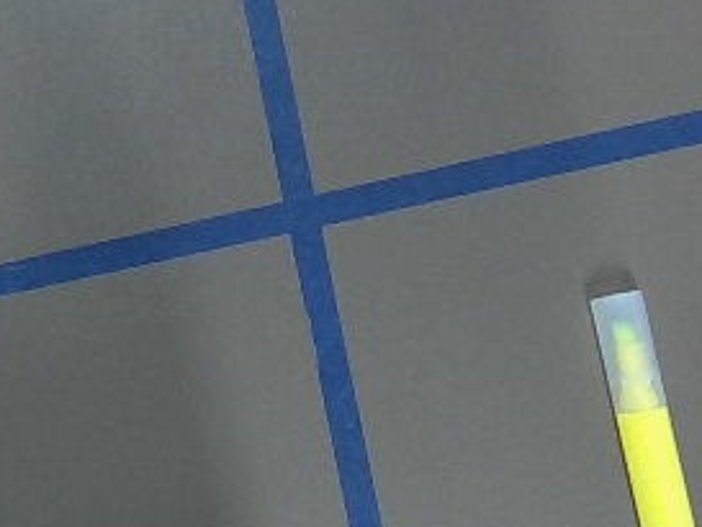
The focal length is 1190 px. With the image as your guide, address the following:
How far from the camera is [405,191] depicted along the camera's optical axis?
0.372 m

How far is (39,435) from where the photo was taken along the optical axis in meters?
0.369

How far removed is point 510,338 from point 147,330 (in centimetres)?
11.3

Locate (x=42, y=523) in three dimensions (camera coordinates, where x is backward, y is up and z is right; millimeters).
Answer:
(-367, -82, -98)

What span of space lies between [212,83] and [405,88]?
6.1cm

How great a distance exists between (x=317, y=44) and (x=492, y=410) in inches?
4.96

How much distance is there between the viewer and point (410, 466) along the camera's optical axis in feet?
1.202

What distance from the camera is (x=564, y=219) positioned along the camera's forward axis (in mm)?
370

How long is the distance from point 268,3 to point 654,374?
6.45 inches

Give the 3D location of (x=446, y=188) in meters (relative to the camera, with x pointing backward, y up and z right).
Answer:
(-0.372, 0.023, 0.029)

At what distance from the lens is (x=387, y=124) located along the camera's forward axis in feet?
1.225

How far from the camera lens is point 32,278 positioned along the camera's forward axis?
1.222ft

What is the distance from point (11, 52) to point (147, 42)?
4.4 cm

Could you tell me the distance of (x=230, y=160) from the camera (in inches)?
14.71

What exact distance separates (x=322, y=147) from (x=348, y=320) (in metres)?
0.054

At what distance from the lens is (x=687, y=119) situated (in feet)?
1.218

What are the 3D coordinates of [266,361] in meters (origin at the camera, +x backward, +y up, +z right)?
(-0.369, -0.031, -0.027)

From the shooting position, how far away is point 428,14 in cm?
37.5
